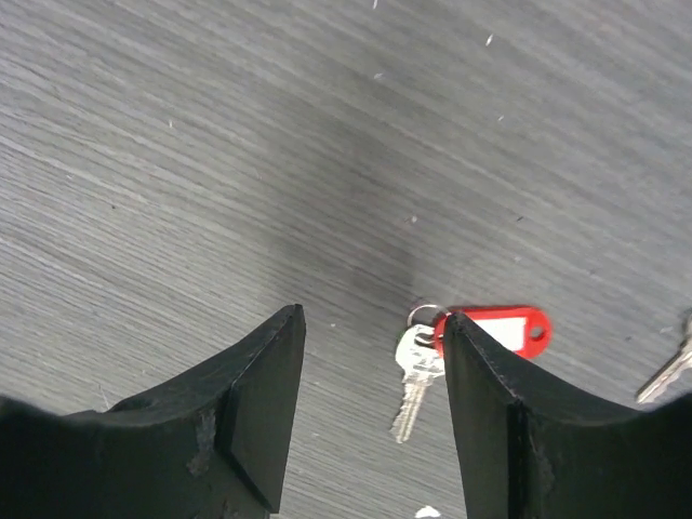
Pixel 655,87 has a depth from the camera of 168 millimetres.
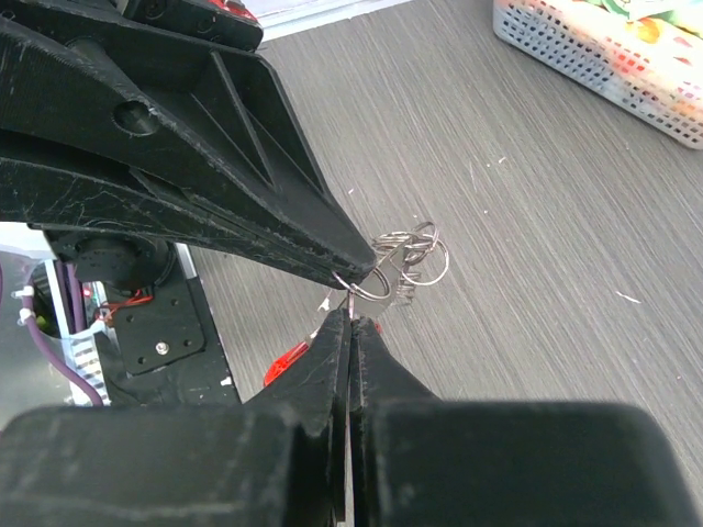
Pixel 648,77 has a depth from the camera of 466 millimetres.
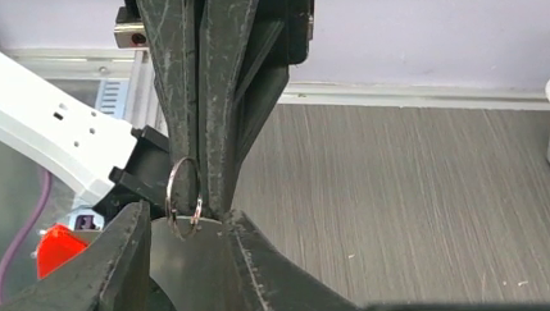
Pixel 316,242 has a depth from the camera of 590 millimetres.
